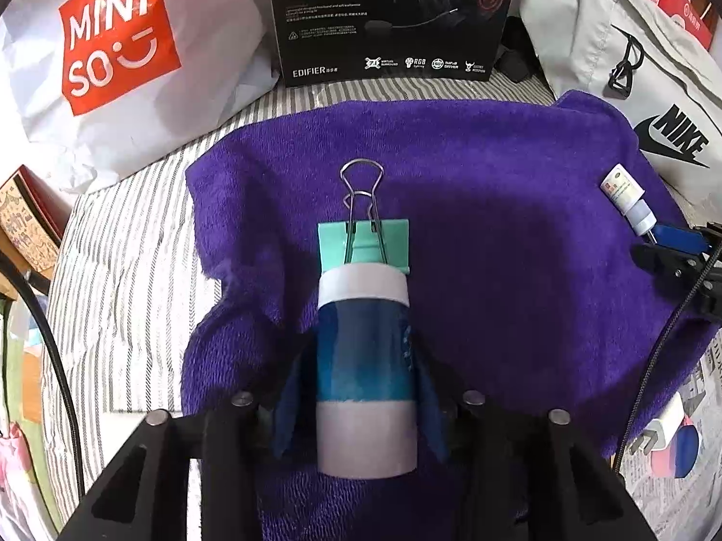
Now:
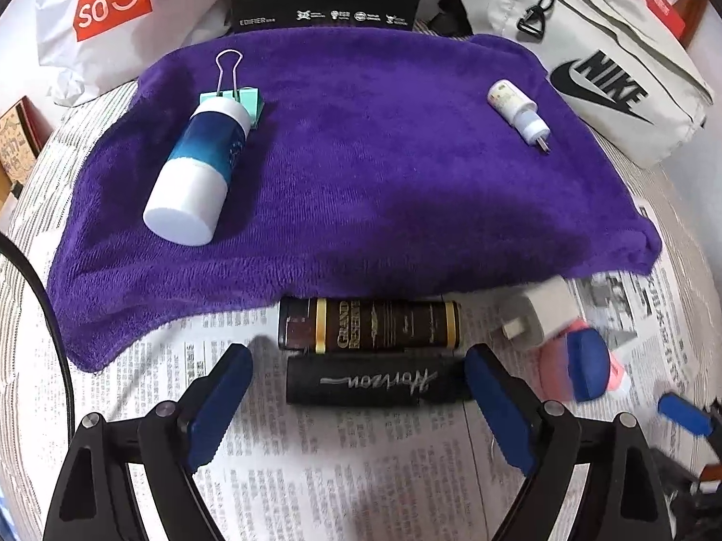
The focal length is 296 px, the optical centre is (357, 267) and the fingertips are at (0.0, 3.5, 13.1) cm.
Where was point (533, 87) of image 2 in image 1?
[627, 155]
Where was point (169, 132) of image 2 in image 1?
[286, 295]
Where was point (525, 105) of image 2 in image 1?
[640, 197]
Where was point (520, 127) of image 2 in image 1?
[633, 220]
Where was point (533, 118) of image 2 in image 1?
[646, 211]
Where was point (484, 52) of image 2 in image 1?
[587, 120]
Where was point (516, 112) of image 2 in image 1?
[632, 205]
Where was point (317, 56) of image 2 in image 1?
[432, 139]
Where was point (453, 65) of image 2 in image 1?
[562, 140]
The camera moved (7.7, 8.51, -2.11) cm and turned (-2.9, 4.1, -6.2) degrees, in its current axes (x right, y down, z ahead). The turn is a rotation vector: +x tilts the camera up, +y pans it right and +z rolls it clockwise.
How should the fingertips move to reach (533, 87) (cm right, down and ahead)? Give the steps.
Match in image 1: (627, 155)
Lens distortion: too large to triangulate
Depth ≈ 20.0 cm
Right of the camera ≈ 16.3 cm
Down from the camera ≈ -16.7 cm
Offset = (right, down, depth) − fingertips = (16.3, -16.7, 20.0) − (0.0, 3.5, 13.1) = (16.3, -20.2, 6.9) cm
Would the fingertips close on that exact spot? no
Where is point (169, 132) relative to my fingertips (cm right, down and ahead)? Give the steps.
Match in image 1: (286, 295)
Lens distortion: too large to triangulate
Depth ≈ 14.2 cm
Right of the camera ≈ -11.7 cm
Down from the camera ≈ -8.4 cm
Offset = (right, down, depth) − fingertips = (-11.7, -8.4, 14.2) − (0.0, 3.5, 13.1) = (-11.7, -11.9, 1.1) cm
Would the fingertips close on that exact spot? no
